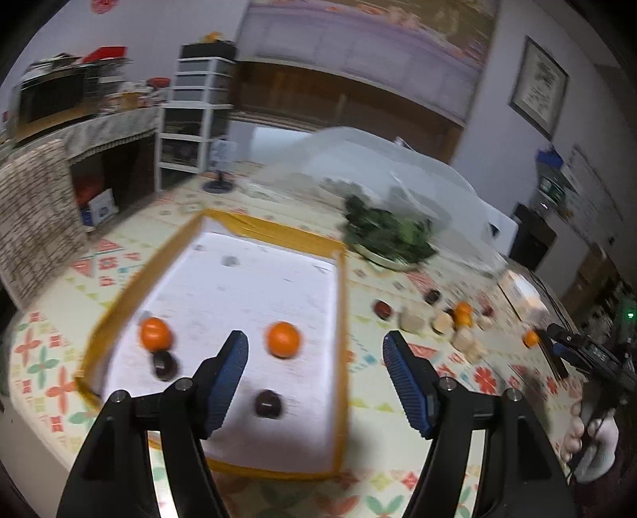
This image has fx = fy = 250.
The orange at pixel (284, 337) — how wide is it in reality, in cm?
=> About 3.2 cm.
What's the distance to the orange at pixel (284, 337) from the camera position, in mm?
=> Around 221 mm.
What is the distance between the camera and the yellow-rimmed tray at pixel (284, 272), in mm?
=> Around 340 mm.
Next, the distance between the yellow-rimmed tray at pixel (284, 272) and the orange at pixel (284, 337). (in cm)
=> Best guess: 13.4 cm.
